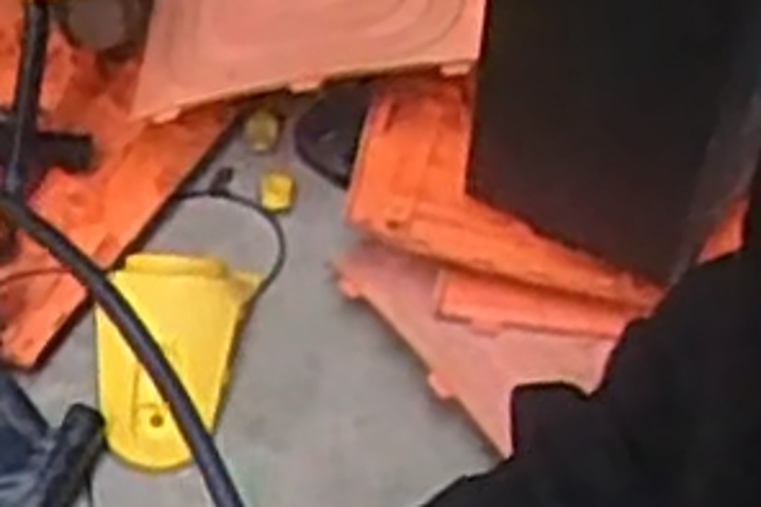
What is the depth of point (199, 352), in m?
1.133
